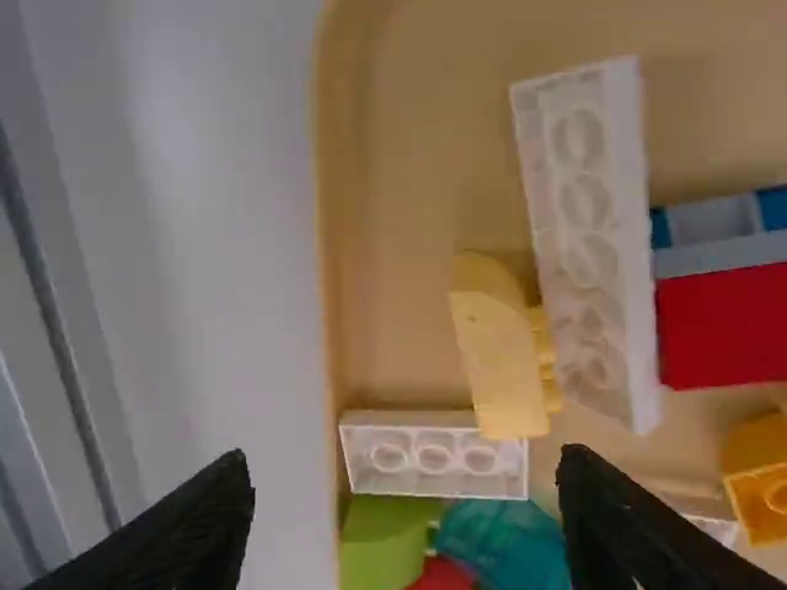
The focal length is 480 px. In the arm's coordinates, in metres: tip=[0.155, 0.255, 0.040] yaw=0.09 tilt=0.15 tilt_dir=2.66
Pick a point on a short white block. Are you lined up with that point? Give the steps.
Short white block: at (432, 454)
Spot straight below the gripper: (432, 323)
Gap right in the picture ≈ 0.001 m
Gap up in the picture ≈ -0.046 m
Picture right, in the arm's axes = (cos(yaw), sin(yaw)) = (cos(0.09), sin(0.09)) = (0.996, 0.090)
Picture up, in the arm's axes = (-sin(yaw), cos(yaw)) = (-0.090, 0.996)
Move = gap right · picture right + gap up · picture up = 0.001 · (0.996, 0.090) + (-0.046) · (-0.090, 0.996) = (0.005, -0.046) m
New position = tip + move = (0.155, 0.255) + (0.005, -0.046) = (0.160, 0.209) m
Length of the move = √(0.005² + (-0.046)²) = 0.046 m
Lined up (within 0.02 m)? 0.046 ≥ 0.02, so no
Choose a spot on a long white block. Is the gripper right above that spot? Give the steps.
Long white block: at (592, 245)
Spot straight below the gripper: (432, 323)
Gap right in the picture ≈ 0.043 m
Gap up in the picture ≈ 0.033 m
Picture right, in the arm's axes = (cos(yaw), sin(yaw)) = (cos(0.09), sin(0.09)) = (0.996, 0.090)
Picture up, in the arm's axes = (-sin(yaw), cos(yaw)) = (-0.090, 0.996)
Move = gap right · picture right + gap up · picture up = 0.043 · (0.996, 0.090) + 0.033 · (-0.090, 0.996) = (0.040, 0.037) m
New position = tip + move = (0.155, 0.255) + (0.040, 0.037) = (0.195, 0.292) m
Length of the move = √(0.040² + 0.037²) = 0.054 m
Lined up (within 0.02 m)? 0.054 ≥ 0.02, so no
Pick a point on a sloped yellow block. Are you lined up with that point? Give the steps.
Sloped yellow block: at (499, 369)
Spot straight below the gripper: (432, 323)
Gap right in the picture ≈ 0.021 m
Gap up in the picture ≈ 0.000 m
Picture right, in the arm's axes = (cos(yaw), sin(yaw)) = (cos(0.09), sin(0.09)) = (0.996, 0.090)
Picture up, in the arm's axes = (-sin(yaw), cos(yaw)) = (-0.090, 0.996)
Move = gap right · picture right + gap up · picture up = 0.021 · (0.996, 0.090) + 0.000 · (-0.090, 0.996) = (0.021, 0.002) m
New position = tip + move = (0.155, 0.255) + (0.021, 0.002) = (0.176, 0.257) m
Length of the move = √(0.021² + 0.002²) = 0.021 m
Lined up (within 0.02 m)? 0.021 ≥ 0.02, so no
